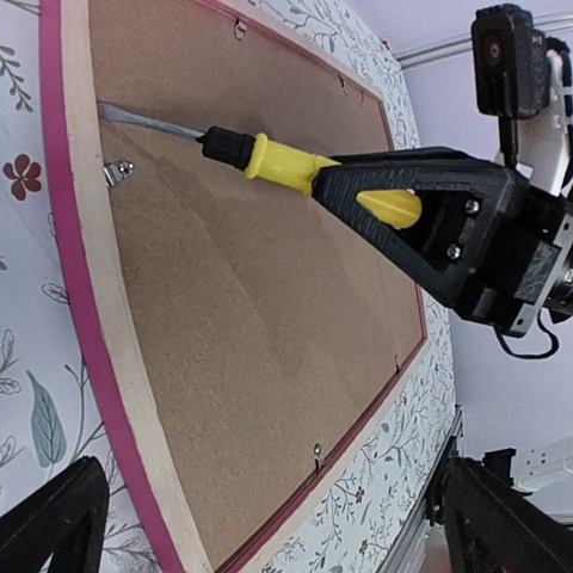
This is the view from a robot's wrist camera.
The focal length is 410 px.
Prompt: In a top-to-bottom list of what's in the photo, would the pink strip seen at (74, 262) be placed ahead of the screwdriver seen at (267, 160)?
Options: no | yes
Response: no

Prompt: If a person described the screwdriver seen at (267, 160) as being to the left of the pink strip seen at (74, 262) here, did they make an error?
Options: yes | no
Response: yes

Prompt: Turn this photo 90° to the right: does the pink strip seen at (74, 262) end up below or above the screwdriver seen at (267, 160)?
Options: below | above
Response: above

